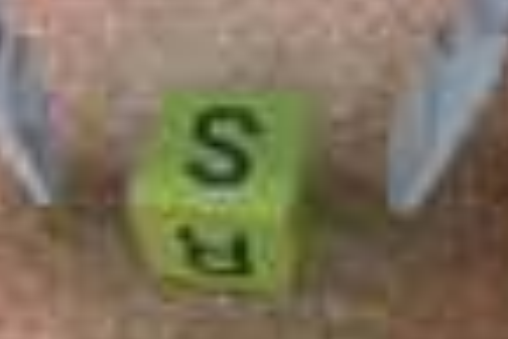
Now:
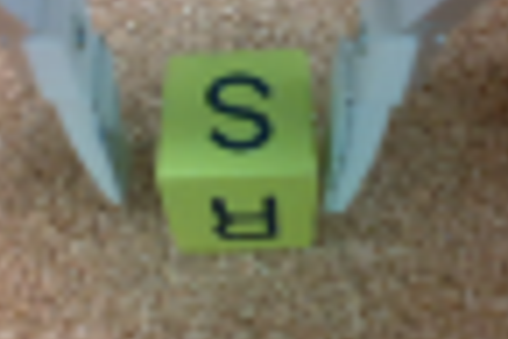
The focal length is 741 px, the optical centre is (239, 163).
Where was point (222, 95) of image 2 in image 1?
[209, 128]
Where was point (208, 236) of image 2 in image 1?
[180, 264]
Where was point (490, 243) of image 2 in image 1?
[473, 323]
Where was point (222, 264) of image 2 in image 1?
[193, 295]
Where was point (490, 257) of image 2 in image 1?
[469, 338]
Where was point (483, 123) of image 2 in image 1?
[494, 196]
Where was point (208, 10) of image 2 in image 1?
[241, 40]
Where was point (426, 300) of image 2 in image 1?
out of view
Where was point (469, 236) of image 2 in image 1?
[452, 311]
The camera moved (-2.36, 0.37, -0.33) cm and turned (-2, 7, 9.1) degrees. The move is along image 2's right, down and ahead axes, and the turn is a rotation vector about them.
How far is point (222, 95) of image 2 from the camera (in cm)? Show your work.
In image 1: (209, 128)
Lens distortion: small
Without the rotation = (209, 128) rotated by (2, -7, -9.1) degrees = (110, 114)
Parallax in x = 110 - 222 = -112 px
Pixels from centre = 110 - 239 = -129 px
Depth = (focal length * move right - pixels from centre * move ahead) / parallax = (741 * (-2.36) - (-129) * (-0.33)) / (-112) = (-1748.76 - 42.57) / (-112) = -1791.33 / (-112) = 16.0 cm
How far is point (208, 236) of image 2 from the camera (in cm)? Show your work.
In image 1: (180, 264)
Lens distortion: small
Without the rotation = (180, 264) rotated by (2, -7, -9.1) degrees = (103, 255)
Parallax in x = 103 - 208 = -105 px
Pixels from centre = 103 - 239 = -136 px
Depth = (focal length * move right - pixels from centre * move ahead) / parallax = (741 * (-2.36) - (-136) * (-0.33)) / (-105) = (-1748.76 - 44.88) / (-105) = -1793.64 / (-105) = 17.1 cm
